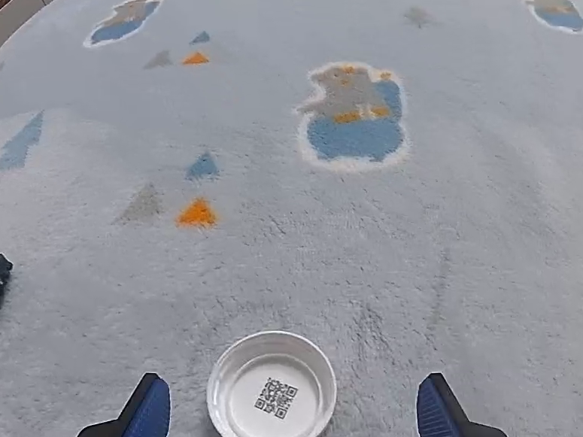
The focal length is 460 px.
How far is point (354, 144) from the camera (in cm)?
21.0
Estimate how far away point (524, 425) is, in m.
0.134
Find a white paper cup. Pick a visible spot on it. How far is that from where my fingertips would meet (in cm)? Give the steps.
Where the fingertips would meet: pixel (296, 404), depth: about 12.9 cm
White paper cup: pixel (271, 389), depth: about 15.0 cm
Ahead = object depth - fingertip depth = 15.0 - 12.9 = 2.1 cm
Right of the fingertips: about -0.8 cm
Down from the fingertips: about 0.1 cm
Straight-line distance = sqrt(ahead^2 + right^2 + down^2) = sqrt(2.1^2 + (-0.8)^2 + 0.1^2) = 2.2 cm
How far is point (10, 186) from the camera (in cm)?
22.6
